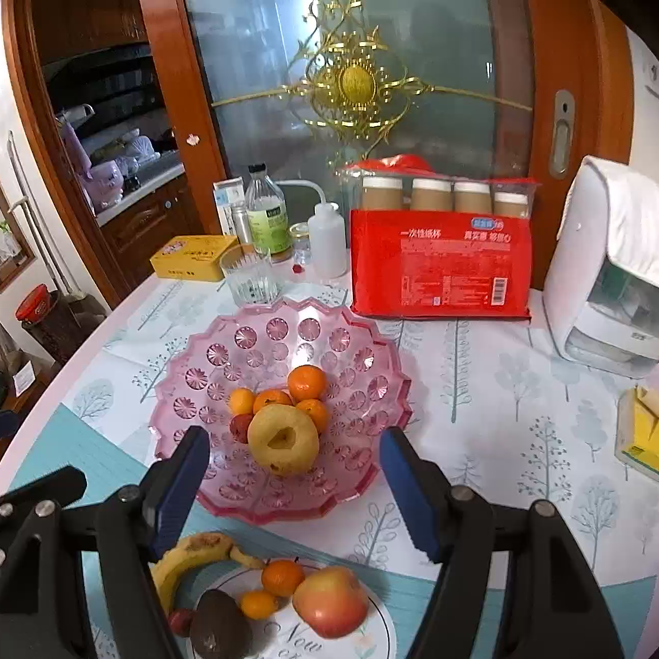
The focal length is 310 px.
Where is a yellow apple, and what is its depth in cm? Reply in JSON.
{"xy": [283, 438], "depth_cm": 28.3}
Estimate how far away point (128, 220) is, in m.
1.232
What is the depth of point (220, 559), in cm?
24.2
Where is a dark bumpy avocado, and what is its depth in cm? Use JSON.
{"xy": [215, 605], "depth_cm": 19.6}
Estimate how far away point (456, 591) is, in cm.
4.2
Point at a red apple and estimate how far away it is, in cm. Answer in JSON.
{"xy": [331, 600], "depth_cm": 17.9}
